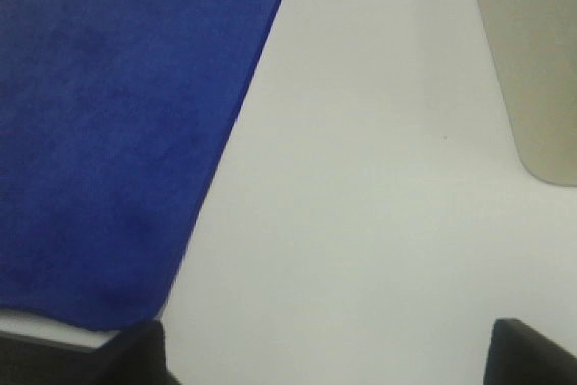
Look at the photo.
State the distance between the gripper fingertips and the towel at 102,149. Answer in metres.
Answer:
0.370 metres
